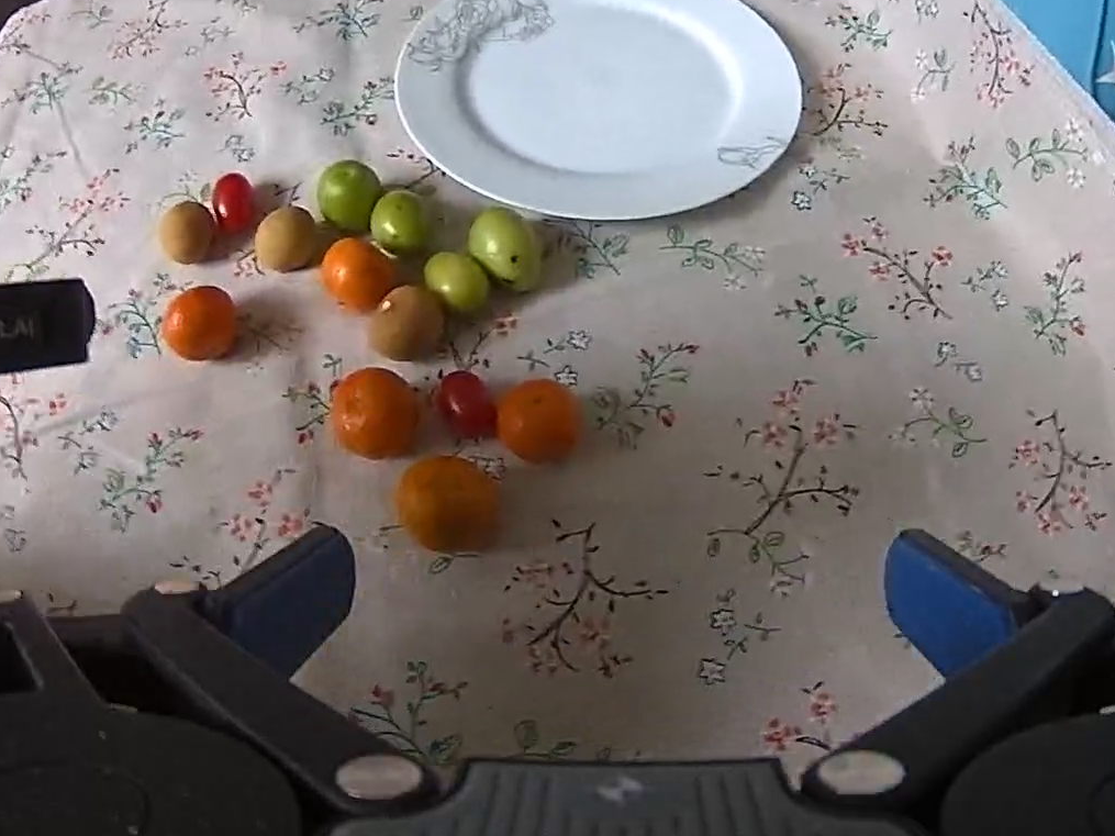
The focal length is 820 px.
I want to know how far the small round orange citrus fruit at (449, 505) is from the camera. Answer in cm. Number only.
26.4
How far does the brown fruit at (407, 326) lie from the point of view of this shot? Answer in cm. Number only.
30.5
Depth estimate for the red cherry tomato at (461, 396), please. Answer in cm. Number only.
29.7
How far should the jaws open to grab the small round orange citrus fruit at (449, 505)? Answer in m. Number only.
0.035
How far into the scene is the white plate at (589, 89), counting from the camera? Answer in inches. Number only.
16.0
